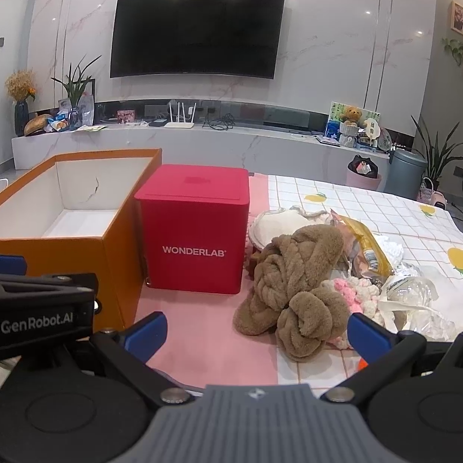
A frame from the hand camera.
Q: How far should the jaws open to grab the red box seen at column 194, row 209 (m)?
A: 0.107 meters
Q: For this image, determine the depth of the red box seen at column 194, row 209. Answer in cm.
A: 26.3 centimeters
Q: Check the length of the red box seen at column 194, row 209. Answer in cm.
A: 15.3 centimeters
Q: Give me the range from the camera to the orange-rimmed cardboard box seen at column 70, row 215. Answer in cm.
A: 42.1 centimeters
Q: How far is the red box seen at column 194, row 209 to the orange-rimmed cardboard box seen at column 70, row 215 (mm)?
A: 321 millimeters
